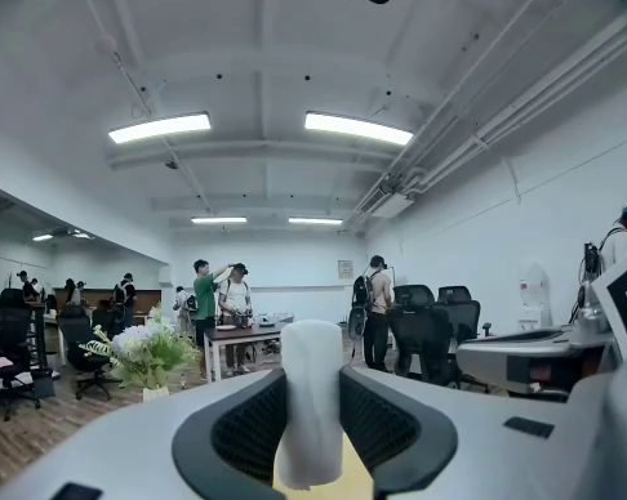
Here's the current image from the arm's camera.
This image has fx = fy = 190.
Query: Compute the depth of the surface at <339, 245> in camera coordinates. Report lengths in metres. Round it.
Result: 6.23 metres
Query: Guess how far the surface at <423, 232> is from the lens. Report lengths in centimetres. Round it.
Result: 370 centimetres
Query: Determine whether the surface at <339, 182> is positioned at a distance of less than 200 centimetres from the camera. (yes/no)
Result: no
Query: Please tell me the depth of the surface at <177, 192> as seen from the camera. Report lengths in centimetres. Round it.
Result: 392 centimetres
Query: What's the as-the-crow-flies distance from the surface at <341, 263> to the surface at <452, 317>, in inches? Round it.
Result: 176 inches
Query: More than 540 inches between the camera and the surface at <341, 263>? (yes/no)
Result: no
